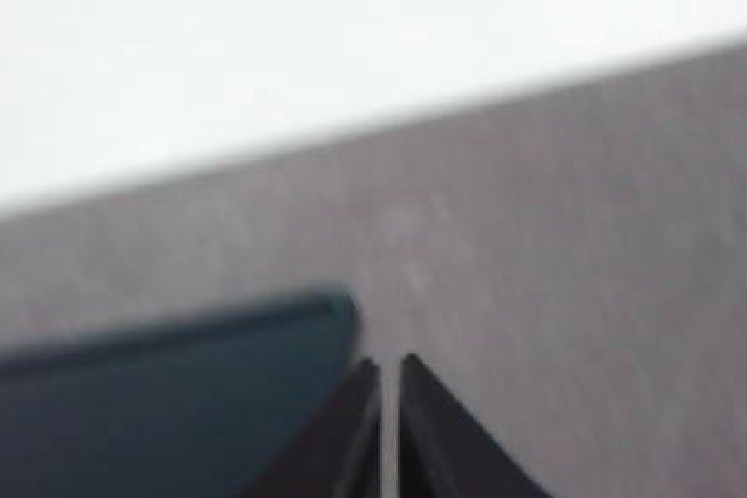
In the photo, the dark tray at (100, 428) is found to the left of the gripper.
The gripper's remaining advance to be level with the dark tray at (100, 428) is 256 millimeters.
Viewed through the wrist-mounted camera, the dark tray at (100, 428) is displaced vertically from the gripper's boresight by 205 millimeters down.
